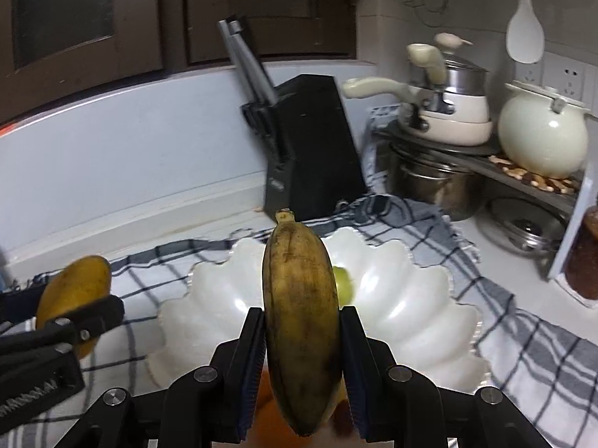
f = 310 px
How wide is the banana at pixel (300,300), for grasping purposes? (Unit: centimeters)
To fit around the banana at pixel (300,300), the fingers should spread 2.6 cm.

Say how far the black knife block at pixel (320,173) is from the banana at pixel (300,300). (Unit: centimeters)
Between the black knife block at pixel (320,173) and the banana at pixel (300,300), the distance is 37.6 cm.

